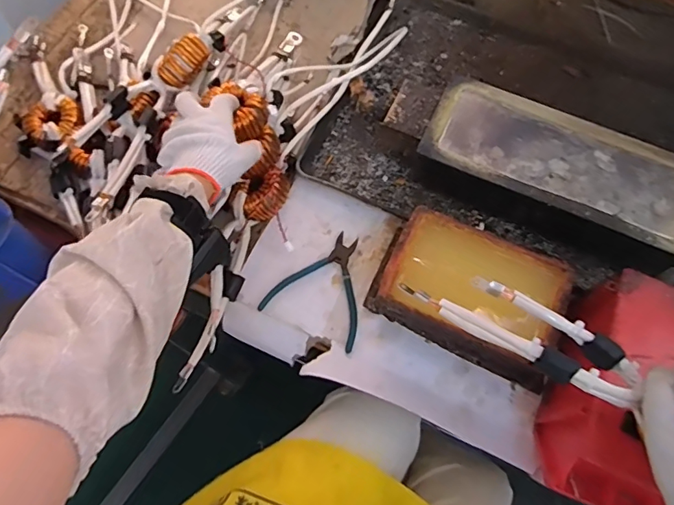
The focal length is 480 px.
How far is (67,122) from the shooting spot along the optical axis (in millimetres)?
690

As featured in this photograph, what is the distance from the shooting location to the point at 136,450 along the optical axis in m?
1.071

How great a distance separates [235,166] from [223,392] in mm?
908

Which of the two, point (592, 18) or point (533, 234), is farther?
point (592, 18)

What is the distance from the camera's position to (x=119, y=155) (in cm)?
58.6

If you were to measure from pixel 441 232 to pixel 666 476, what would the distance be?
1.046 ft

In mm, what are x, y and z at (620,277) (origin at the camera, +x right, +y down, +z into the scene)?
(300, 26, 493)

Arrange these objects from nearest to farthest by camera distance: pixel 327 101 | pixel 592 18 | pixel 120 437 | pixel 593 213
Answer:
pixel 593 213 < pixel 327 101 < pixel 592 18 < pixel 120 437

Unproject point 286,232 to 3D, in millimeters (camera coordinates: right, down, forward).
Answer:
(-65, -27, 632)

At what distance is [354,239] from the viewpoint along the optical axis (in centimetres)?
63.2

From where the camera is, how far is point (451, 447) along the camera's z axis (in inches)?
26.12

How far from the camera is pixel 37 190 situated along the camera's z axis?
2.310 ft

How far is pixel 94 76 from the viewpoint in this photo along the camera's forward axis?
74.6 centimetres

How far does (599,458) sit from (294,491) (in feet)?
1.017

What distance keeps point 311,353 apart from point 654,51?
0.749 m

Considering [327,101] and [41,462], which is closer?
[41,462]

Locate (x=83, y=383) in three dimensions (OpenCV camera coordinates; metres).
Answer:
(-0.148, 0.077, 0.292)

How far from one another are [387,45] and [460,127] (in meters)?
0.187

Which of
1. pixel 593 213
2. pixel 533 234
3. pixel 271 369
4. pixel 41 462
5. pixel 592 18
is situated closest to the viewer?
pixel 41 462

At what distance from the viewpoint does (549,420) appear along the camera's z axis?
1.654ft

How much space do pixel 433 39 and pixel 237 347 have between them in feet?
2.894

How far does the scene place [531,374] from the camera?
54.5cm

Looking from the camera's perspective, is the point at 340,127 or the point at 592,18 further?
the point at 592,18
